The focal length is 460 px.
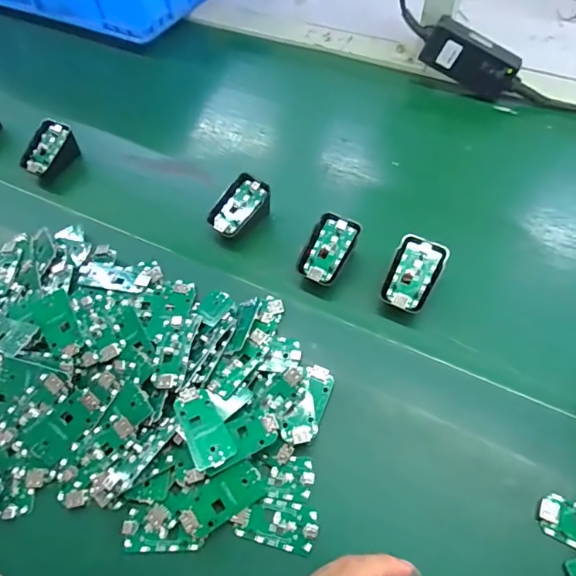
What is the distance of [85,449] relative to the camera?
1.197 feet

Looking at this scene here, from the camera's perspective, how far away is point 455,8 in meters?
0.565

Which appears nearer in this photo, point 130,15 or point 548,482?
point 548,482

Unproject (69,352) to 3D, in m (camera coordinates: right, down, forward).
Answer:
(-0.186, 0.055, 0.389)

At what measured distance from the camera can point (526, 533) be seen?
326mm

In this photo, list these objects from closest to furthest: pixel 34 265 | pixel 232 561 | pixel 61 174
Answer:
1. pixel 232 561
2. pixel 34 265
3. pixel 61 174

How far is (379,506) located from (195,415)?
156mm

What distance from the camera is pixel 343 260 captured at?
0.440 metres

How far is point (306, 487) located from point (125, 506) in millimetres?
139

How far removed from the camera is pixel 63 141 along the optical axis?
0.549 meters

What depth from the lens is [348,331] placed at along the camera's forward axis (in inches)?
16.43

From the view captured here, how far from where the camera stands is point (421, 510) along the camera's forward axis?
0.342 meters

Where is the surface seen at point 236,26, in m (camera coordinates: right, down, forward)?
(-0.081, -0.410, 0.720)

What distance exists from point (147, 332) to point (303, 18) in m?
0.591

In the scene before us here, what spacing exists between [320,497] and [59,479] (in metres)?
0.205

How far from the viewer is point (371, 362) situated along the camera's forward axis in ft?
1.301

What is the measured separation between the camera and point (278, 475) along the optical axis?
357 mm

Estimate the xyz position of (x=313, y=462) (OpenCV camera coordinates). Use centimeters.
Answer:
(2.0, 13.7, 36.1)

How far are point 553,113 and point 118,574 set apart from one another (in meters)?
0.669

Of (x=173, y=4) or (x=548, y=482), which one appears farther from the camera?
(x=173, y=4)

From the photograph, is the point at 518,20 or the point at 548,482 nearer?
the point at 548,482

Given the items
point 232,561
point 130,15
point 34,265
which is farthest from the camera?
point 130,15

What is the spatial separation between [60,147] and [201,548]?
46.4 cm
